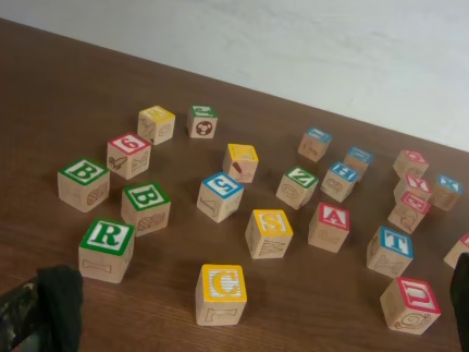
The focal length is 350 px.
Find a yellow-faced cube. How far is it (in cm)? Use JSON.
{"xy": [220, 290], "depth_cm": 23.8}
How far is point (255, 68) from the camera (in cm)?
59.1
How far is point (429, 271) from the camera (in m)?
0.351
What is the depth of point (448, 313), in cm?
8.8
